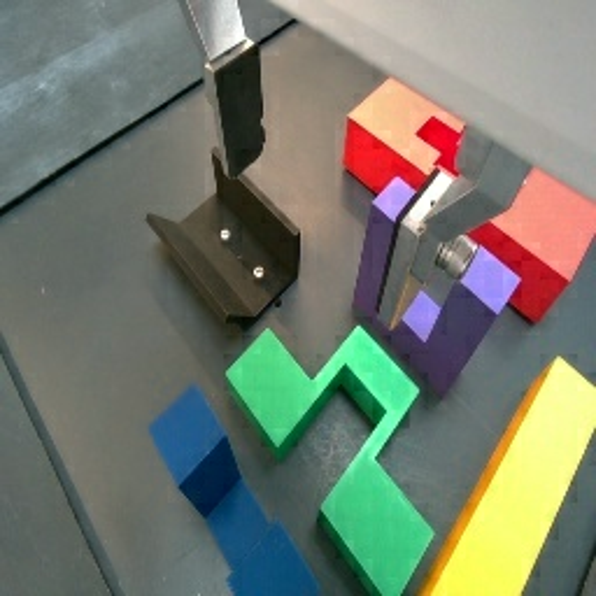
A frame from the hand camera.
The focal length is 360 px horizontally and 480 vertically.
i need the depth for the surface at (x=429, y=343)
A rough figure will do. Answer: 0.28 meters
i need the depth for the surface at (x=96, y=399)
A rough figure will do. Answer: 0.30 meters
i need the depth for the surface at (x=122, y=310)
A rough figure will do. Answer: 0.34 meters
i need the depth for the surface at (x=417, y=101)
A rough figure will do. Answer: 0.39 meters
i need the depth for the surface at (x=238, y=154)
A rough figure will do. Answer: 0.15 meters
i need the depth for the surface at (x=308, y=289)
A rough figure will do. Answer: 0.35 meters
